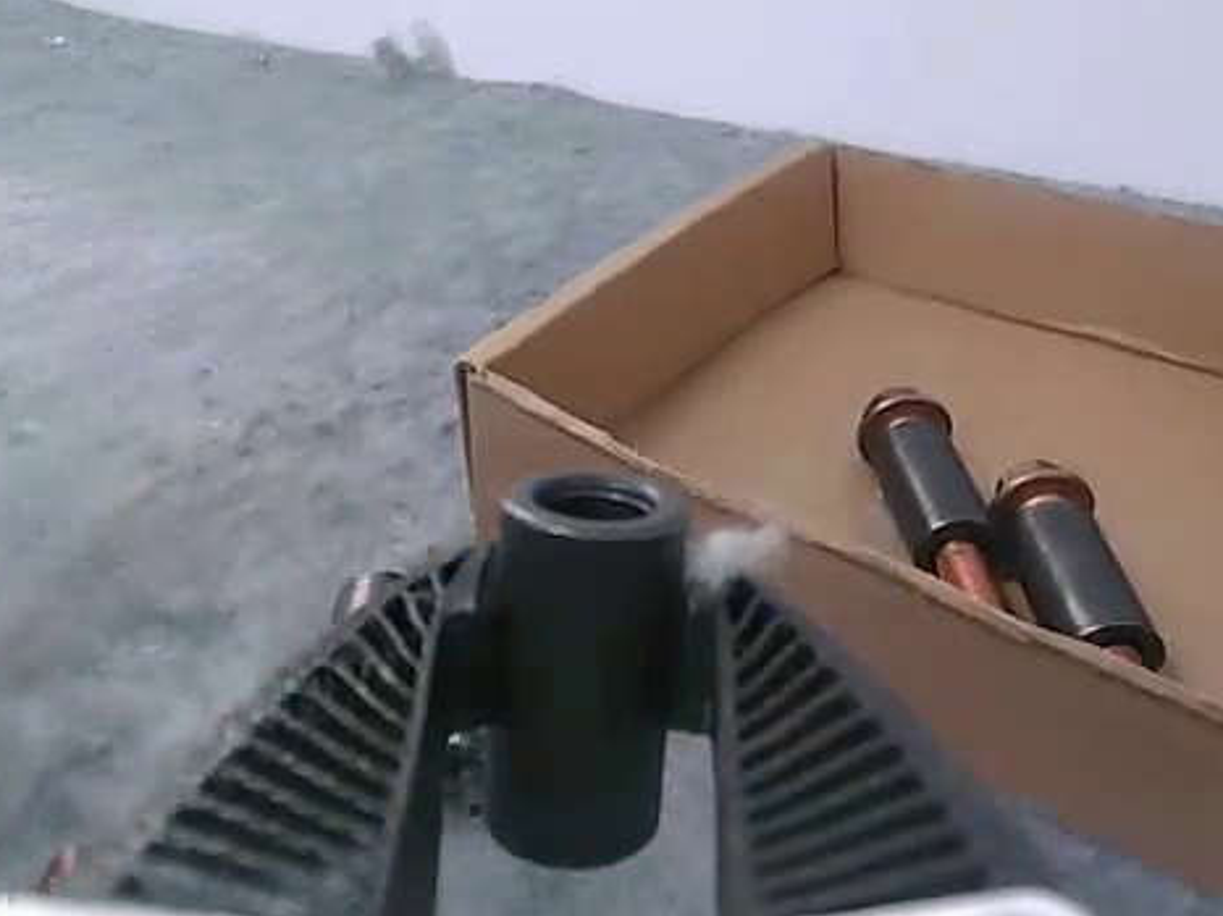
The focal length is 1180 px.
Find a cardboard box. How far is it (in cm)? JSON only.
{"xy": [665, 318], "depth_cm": 27.5}
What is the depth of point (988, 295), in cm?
31.7
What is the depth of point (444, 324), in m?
0.321
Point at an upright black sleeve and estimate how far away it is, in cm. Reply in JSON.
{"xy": [581, 654], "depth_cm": 10.7}
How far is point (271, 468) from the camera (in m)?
0.266
